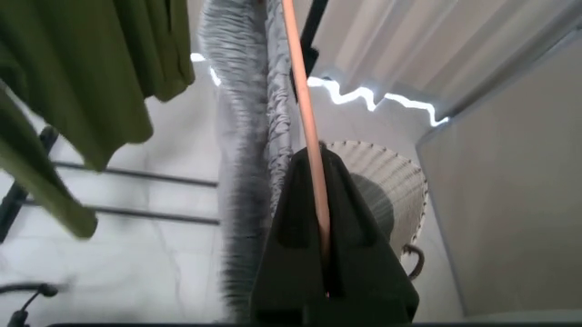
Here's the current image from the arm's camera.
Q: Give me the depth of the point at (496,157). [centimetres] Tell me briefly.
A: About 112.1 cm.
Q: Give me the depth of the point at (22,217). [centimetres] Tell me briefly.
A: About 89.9 cm.
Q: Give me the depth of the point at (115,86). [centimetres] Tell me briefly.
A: About 52.2 cm.
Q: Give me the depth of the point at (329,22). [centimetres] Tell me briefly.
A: About 118.4 cm.
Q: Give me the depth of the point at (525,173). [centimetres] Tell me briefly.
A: About 101.0 cm.
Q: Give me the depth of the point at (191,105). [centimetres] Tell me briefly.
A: About 125.0 cm.
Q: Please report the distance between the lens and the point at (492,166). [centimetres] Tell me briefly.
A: That's 112.8 cm.
